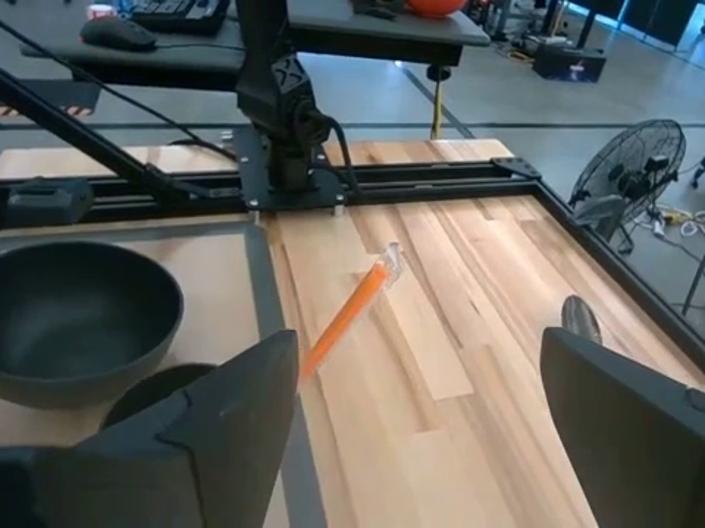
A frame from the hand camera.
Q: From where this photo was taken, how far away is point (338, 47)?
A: ~81.5cm.
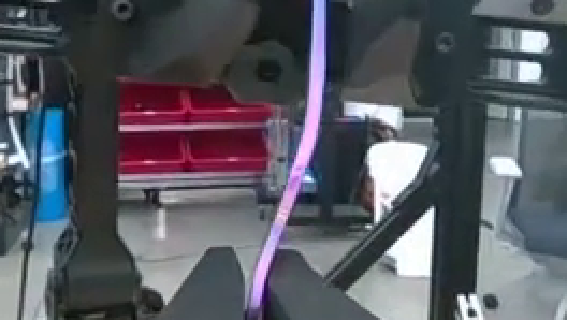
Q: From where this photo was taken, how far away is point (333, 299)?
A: ~8.7cm.
